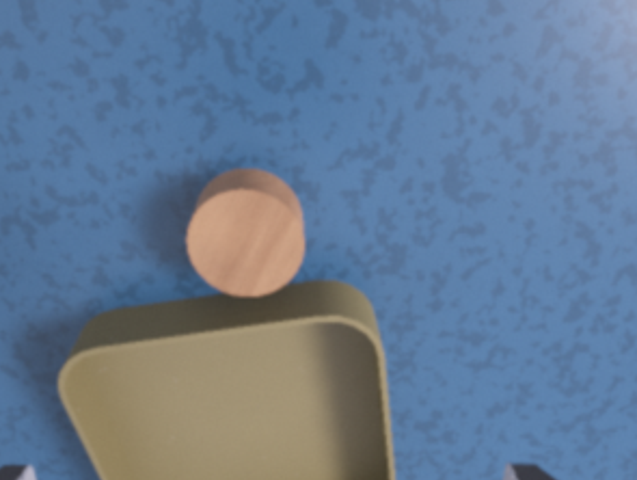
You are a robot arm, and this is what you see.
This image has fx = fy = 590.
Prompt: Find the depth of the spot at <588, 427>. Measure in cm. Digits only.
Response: 27.8

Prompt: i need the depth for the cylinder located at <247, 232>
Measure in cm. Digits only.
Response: 20.4

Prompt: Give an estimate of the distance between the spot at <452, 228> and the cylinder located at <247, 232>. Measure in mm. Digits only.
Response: 80

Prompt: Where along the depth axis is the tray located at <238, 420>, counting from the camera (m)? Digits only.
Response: 0.262

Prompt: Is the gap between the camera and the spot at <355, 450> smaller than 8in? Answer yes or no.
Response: No

